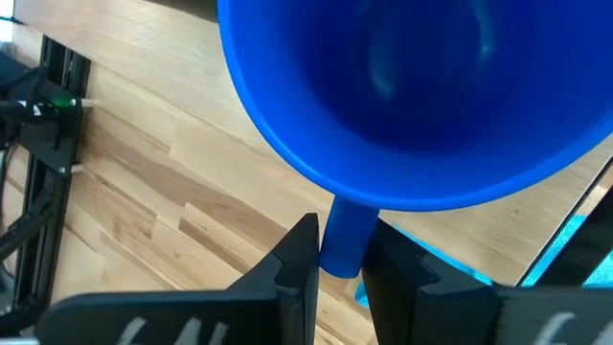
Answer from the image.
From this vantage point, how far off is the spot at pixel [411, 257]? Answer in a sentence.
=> Measured from the camera, the spot at pixel [411, 257] is 71 mm away.
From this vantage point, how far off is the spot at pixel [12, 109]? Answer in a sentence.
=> Measured from the camera, the spot at pixel [12, 109] is 397 mm away.
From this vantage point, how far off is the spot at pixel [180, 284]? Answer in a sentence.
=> Measured from the camera, the spot at pixel [180, 284] is 436 mm away.
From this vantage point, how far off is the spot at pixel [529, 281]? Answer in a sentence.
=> Measured from the camera, the spot at pixel [529, 281] is 142 mm away.
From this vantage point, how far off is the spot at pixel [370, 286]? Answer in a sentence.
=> Measured from the camera, the spot at pixel [370, 286] is 88 mm away.
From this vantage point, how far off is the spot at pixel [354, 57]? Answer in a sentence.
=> Measured from the camera, the spot at pixel [354, 57] is 134 mm away.
